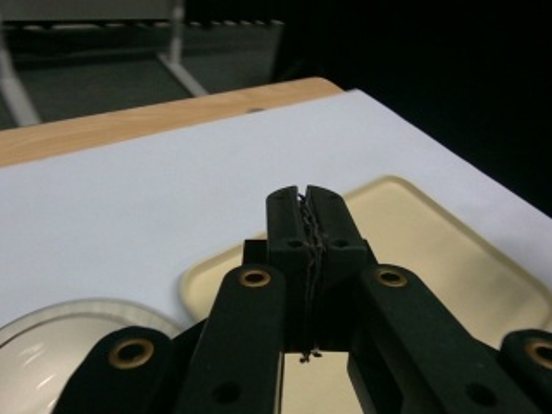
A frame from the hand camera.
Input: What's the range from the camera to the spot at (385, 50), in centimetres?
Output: 124.3 centimetres
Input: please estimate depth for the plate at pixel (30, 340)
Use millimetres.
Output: 221 millimetres
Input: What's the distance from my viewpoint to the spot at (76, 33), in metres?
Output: 1.966 metres
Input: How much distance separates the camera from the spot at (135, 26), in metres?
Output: 2.158 metres
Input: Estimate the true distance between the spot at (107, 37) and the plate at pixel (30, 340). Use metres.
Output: 2.213 metres
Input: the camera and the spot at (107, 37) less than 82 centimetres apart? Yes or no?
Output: no
